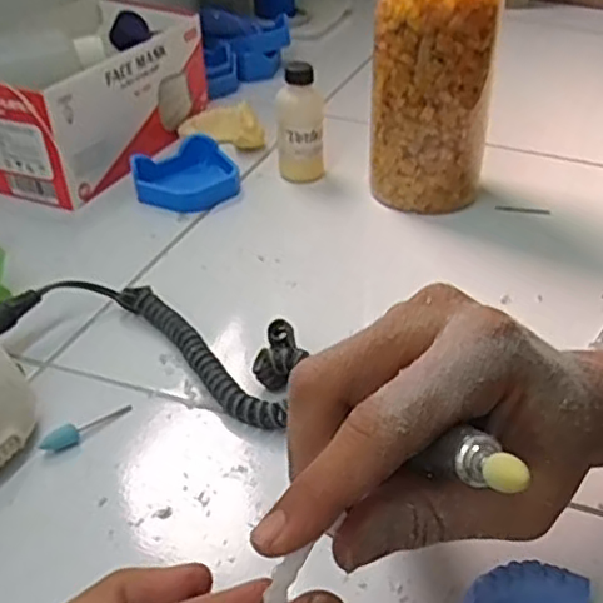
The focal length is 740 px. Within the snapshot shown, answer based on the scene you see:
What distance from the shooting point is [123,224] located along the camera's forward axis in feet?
1.886

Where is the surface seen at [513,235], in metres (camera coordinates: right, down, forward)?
(0.161, -0.049, 0.557)

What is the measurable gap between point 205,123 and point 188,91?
0.029 m

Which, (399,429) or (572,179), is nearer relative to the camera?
(399,429)

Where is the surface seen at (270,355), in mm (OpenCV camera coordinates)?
(-16, 30, 409)

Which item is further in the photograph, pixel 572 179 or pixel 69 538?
pixel 572 179

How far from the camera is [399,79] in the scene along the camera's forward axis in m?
0.535

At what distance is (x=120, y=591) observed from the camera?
0.220m

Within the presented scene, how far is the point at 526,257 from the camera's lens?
53.9 cm

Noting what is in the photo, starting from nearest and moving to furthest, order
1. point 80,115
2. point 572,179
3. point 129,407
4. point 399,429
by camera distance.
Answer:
1. point 399,429
2. point 129,407
3. point 80,115
4. point 572,179

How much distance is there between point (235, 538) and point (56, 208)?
0.341 m

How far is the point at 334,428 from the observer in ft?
0.757

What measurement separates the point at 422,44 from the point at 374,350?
334 millimetres

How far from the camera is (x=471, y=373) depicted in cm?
22.0

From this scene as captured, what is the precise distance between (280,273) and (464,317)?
292mm

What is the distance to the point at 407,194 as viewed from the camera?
57.7 centimetres

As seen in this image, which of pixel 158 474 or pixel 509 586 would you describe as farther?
pixel 158 474

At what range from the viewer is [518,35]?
1005 mm

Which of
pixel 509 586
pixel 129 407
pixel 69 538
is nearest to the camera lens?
pixel 509 586

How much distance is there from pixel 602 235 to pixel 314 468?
1.396ft

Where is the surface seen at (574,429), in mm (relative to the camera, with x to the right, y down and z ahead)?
(93, 43, 239)

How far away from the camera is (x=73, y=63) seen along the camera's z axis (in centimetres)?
59.3

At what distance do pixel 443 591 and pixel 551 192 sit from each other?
1.325 ft
